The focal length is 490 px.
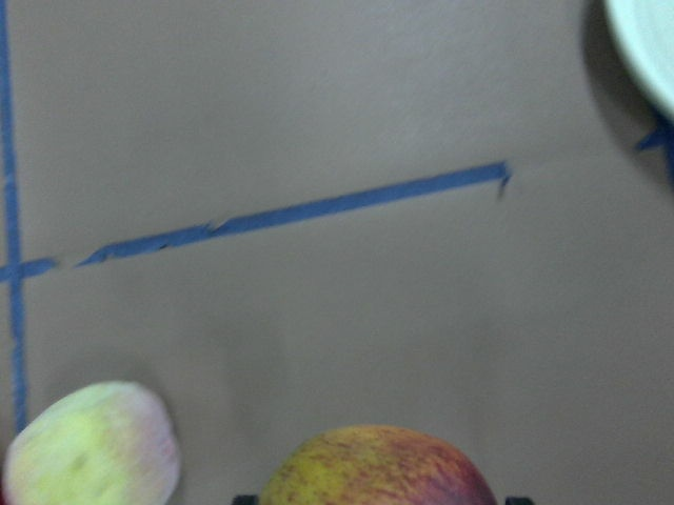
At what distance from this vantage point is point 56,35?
13.03 inches

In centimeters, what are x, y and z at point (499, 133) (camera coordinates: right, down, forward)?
(9.5, -7.0, 28.7)

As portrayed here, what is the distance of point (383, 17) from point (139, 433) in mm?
276

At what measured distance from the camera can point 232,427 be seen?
0.279m

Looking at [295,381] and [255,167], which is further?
[255,167]

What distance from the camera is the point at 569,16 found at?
29.2 centimetres

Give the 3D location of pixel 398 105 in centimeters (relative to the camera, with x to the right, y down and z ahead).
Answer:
(3.7, -8.9, 29.6)

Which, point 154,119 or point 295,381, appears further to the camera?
point 154,119

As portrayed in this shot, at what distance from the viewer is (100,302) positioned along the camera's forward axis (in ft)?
0.981

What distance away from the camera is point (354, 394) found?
27.5 centimetres

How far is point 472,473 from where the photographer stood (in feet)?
0.500

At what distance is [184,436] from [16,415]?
0.108m

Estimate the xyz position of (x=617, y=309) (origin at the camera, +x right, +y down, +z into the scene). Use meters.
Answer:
(0.153, 0.032, 0.267)

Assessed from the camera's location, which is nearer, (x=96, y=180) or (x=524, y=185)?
(x=524, y=185)

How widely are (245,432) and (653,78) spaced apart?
296mm

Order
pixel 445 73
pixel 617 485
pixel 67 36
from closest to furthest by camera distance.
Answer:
1. pixel 617 485
2. pixel 445 73
3. pixel 67 36

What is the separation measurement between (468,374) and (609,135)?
0.522 ft

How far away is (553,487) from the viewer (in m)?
0.258

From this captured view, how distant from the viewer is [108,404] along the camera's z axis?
237 millimetres

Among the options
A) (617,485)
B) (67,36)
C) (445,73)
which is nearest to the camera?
(617,485)

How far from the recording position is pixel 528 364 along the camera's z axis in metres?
0.268

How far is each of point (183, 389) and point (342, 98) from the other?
20.0 cm

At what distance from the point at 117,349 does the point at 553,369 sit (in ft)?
0.827
